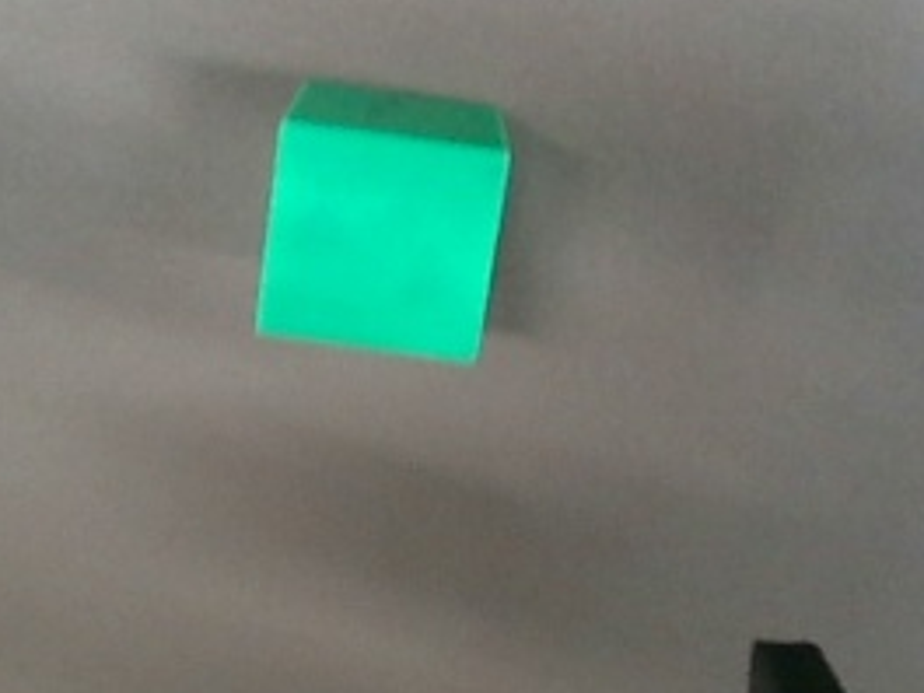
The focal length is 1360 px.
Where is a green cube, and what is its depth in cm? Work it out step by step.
Position in the image: (390, 229)
Endpoints: (271, 204), (503, 237)
Span in pixels = sqrt((503 - 271)**2 + (237 - 204)**2) = 234 px
Actual span ~ 3.3 cm
Depth = focal length * actual span / span in pixels = 1360 * 3.3 / 234 = 19.2 cm
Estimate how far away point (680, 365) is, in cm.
23.2
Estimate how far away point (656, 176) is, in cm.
22.3
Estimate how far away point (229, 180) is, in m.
0.22
